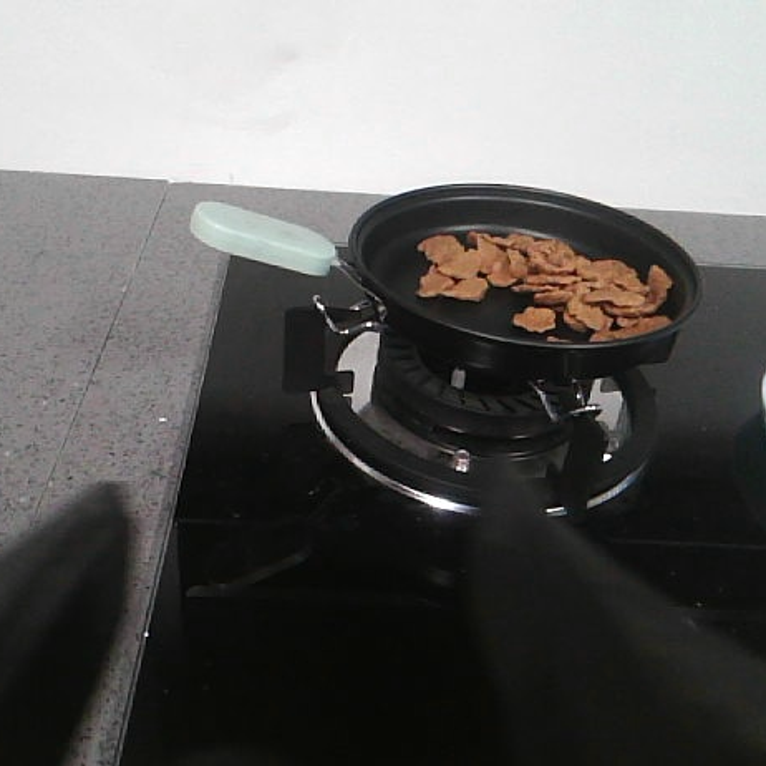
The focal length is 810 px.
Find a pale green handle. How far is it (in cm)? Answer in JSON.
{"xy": [264, 241], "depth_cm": 33.5}
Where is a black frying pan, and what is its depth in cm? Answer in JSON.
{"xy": [521, 290], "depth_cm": 39.8}
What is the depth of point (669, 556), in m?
0.355
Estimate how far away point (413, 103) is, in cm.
61.6
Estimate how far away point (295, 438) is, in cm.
40.3
